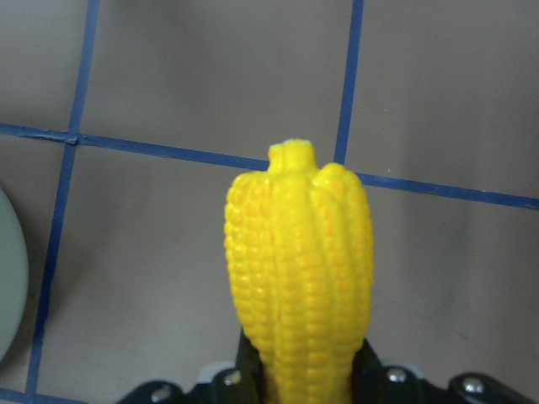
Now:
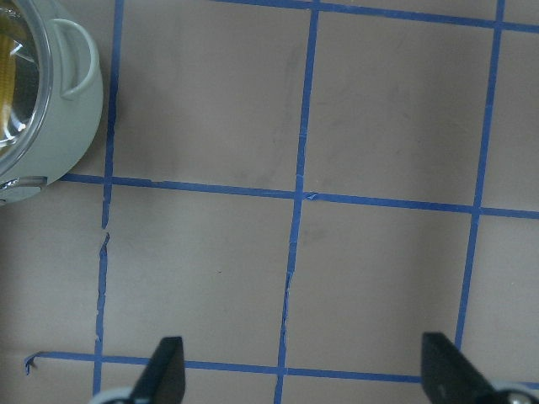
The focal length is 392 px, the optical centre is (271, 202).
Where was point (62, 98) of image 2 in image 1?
out of view
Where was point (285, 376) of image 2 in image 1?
out of view
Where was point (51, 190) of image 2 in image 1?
out of view
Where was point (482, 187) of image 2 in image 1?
out of view
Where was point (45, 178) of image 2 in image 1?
out of view
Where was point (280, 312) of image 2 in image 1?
out of view
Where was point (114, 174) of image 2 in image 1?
[37, 391]
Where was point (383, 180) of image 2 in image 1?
out of view
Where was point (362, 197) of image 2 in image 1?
out of view
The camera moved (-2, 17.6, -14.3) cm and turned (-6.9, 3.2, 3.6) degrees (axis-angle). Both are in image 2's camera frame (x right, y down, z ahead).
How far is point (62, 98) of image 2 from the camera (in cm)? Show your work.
In image 1: out of view, so can't triangulate
Depth ~ 37.5 cm
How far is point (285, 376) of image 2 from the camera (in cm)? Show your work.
In image 1: out of view, so can't triangulate
Depth ~ 53.0 cm
